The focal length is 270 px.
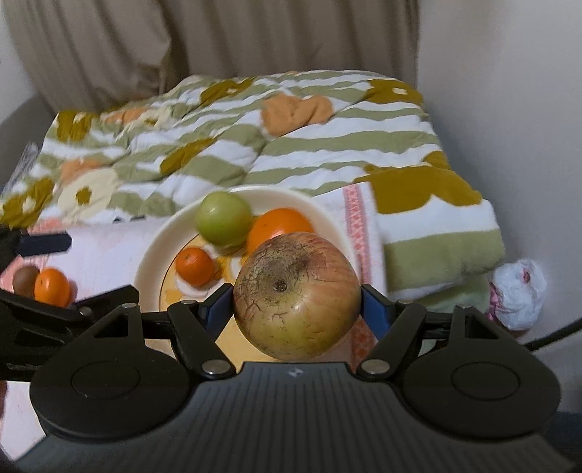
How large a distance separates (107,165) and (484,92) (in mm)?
1230

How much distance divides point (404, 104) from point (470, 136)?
234 mm

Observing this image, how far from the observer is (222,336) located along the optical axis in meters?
0.206

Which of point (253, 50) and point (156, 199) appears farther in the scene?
point (253, 50)

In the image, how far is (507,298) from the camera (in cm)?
42.8

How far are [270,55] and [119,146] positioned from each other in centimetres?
80.5

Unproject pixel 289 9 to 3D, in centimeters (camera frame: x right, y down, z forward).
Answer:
(-2.0, -94.7, 92.4)

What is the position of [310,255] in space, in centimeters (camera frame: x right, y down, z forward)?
(0.7, 1.4, 12.3)

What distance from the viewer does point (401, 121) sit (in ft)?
2.203

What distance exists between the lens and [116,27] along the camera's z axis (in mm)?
813

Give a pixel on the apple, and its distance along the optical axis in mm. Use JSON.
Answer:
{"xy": [297, 295], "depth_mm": 110}

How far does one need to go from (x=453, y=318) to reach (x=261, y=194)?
8.75 inches

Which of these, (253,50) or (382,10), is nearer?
(382,10)

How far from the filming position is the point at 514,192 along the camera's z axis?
50.2 centimetres

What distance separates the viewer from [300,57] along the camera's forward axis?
1121 millimetres

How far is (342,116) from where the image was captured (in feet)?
2.422

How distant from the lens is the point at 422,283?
0.365 m

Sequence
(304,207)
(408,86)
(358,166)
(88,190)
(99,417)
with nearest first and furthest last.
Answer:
(99,417) → (304,207) → (358,166) → (88,190) → (408,86)
